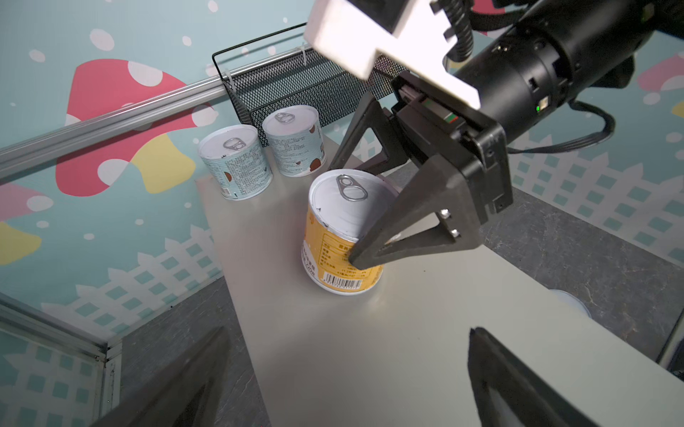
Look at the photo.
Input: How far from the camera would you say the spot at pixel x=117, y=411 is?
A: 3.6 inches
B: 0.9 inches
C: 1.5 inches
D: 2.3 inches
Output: D
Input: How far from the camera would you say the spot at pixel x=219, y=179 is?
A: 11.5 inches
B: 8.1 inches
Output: A
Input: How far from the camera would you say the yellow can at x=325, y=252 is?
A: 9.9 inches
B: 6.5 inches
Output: B
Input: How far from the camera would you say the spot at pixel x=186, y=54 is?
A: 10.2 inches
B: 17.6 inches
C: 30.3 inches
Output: B
